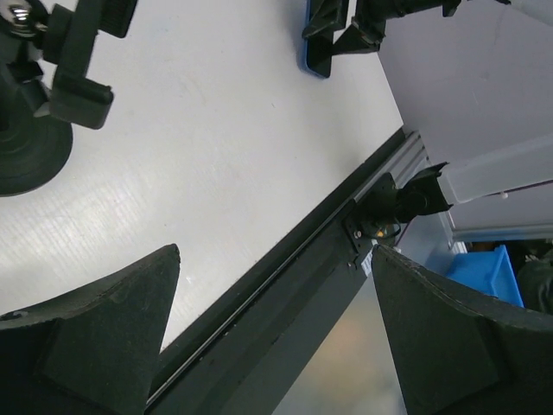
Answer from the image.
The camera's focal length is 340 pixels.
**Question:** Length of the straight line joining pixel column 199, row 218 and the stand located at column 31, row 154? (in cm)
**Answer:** 17.1

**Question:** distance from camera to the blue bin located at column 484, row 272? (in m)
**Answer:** 0.760

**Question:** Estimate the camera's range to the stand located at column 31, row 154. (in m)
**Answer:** 0.282

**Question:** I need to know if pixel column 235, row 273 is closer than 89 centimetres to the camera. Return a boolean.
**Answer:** true

